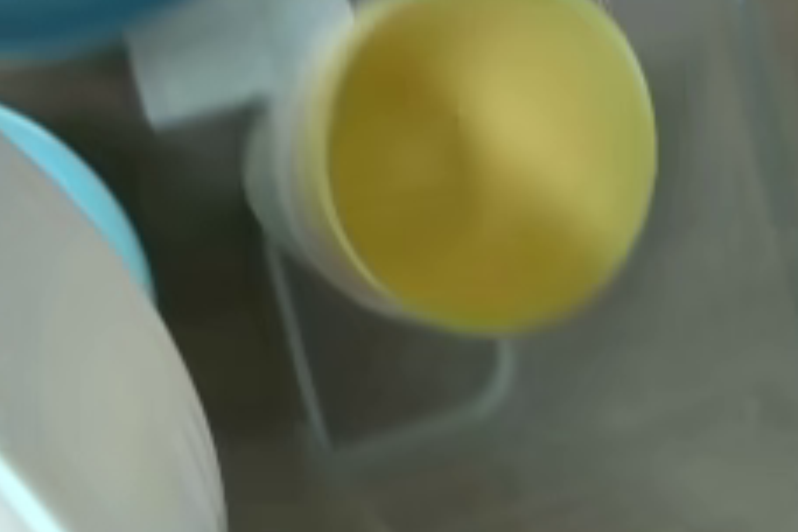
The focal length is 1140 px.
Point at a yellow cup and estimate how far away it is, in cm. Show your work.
Location: (449, 169)
Endpoints: (354, 293), (601, 7)
Apparent size = √((601 - 354)² + (293 - 7)²) = 378 px
Actual size ≈ 8.0 cm
Depth = focal length × actual size / apparent size = 1140 × 8.0 / 378 = 24.1 cm
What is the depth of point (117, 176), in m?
0.345
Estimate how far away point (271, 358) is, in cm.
35.4
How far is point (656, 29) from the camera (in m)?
0.385
